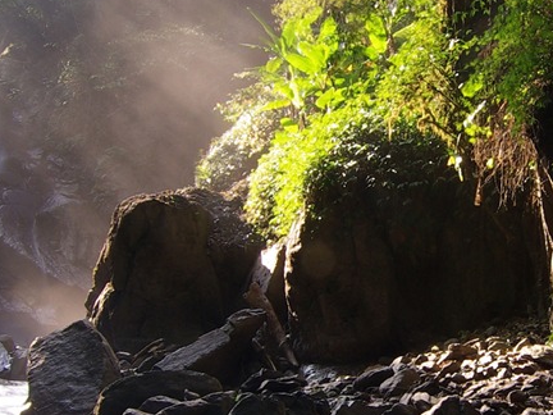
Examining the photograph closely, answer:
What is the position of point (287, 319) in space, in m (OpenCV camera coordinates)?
(0.19, 1.77, 15.23)

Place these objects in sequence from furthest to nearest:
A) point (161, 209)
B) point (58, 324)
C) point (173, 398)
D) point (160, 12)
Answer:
point (160, 12), point (58, 324), point (161, 209), point (173, 398)

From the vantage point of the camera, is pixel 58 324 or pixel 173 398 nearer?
pixel 173 398

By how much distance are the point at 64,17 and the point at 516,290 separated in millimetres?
30562

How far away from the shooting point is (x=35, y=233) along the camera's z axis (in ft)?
109

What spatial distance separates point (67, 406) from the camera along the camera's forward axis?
1452cm

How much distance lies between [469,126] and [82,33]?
97.5ft

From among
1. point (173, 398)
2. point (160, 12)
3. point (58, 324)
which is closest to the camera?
point (173, 398)

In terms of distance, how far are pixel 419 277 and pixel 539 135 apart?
496 cm

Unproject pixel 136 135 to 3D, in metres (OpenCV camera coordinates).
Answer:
(-4.81, -2.48, 35.95)

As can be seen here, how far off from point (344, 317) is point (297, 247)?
129 cm

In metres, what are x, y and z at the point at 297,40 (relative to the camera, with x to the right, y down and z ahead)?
(0.45, -3.05, 18.30)

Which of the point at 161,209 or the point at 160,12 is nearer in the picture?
the point at 161,209

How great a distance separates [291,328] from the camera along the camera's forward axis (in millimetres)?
14959

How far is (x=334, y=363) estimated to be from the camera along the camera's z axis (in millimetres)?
13957

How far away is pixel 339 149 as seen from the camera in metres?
14.4

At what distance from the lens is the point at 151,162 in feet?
116

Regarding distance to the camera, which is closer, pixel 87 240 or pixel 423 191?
pixel 423 191

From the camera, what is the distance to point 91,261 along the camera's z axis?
112 ft

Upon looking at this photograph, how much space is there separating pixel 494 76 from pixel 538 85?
0.94 meters

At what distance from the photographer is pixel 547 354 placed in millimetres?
10813

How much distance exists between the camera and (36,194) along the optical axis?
3445 centimetres

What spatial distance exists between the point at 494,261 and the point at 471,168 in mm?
1339
